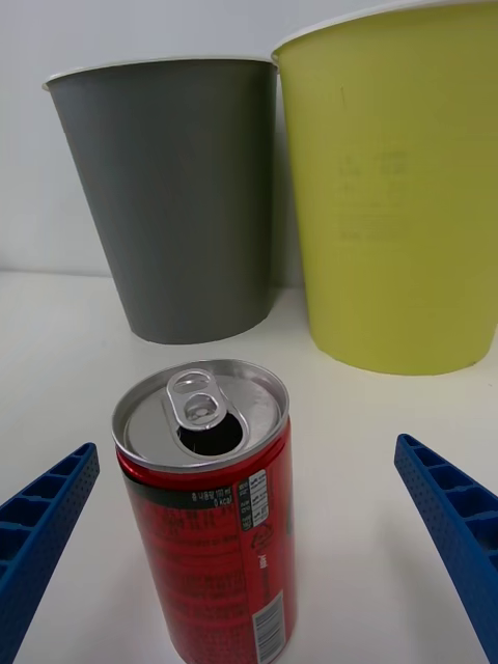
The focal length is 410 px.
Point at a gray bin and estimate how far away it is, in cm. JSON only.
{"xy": [175, 192], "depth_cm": 31.8}
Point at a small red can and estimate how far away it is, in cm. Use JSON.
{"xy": [212, 507], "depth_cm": 10.4}
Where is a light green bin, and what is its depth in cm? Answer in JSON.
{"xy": [399, 197], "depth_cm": 24.8}
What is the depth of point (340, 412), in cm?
27.8
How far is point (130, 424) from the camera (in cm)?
11.9
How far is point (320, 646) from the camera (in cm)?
15.1
